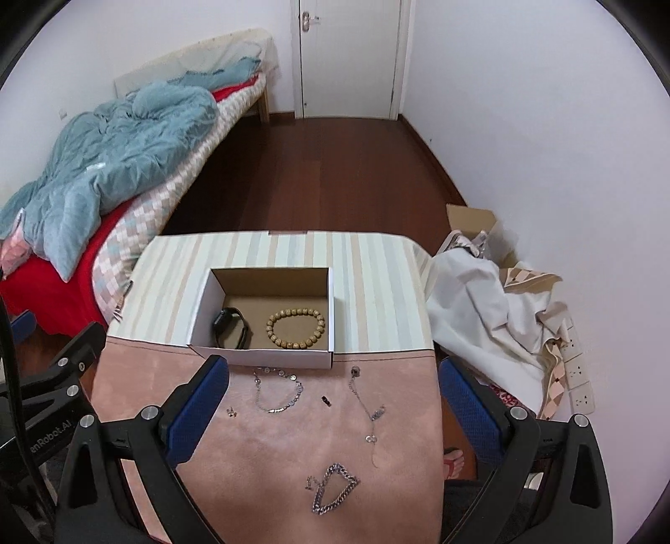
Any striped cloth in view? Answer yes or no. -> yes
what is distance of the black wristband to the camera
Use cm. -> around 37 cm
